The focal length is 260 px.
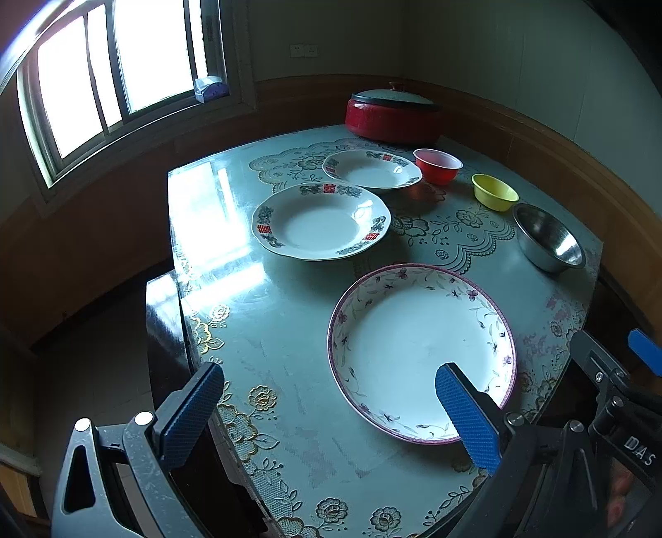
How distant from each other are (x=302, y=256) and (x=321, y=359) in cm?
12.3

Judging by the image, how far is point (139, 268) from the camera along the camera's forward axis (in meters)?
1.310

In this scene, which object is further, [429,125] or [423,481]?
[429,125]

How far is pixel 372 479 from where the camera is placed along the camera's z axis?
175mm

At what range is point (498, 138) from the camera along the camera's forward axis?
1028 mm

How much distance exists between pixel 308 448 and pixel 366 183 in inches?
17.80

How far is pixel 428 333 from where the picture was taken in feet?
0.858

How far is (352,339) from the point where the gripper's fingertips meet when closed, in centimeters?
12.9

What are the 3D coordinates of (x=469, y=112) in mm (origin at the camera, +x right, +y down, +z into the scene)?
(836, -1047, 1085)

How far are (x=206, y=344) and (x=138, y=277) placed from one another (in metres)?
1.543

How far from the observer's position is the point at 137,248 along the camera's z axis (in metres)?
1.224

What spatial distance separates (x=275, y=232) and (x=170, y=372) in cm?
51.7

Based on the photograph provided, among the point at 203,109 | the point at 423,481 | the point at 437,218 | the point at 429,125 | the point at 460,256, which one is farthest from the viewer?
the point at 203,109

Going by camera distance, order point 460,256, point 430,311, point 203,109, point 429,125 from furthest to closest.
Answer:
point 203,109, point 429,125, point 460,256, point 430,311

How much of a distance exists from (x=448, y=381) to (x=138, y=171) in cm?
150.7

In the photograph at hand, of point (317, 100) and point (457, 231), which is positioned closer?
point (457, 231)

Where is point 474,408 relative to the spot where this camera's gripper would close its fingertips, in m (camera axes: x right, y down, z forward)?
(0.052, 0.008, -0.057)

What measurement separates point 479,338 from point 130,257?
173.2 centimetres

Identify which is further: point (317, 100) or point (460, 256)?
point (317, 100)

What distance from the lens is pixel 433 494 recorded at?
0.158 m

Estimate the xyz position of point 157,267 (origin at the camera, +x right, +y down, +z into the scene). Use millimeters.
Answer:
(-1111, -133, 1383)

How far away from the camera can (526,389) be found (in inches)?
8.32

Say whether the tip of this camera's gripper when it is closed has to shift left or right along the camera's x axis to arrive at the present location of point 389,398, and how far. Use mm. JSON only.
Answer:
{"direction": "right", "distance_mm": 57}

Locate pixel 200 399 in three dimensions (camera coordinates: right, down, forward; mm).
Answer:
(-51, 43, 84)

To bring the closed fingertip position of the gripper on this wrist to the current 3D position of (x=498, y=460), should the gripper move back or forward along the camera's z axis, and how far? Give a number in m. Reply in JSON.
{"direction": "back", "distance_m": 0.079}

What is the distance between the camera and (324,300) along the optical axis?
30.3 centimetres

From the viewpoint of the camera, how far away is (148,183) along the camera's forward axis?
1035mm
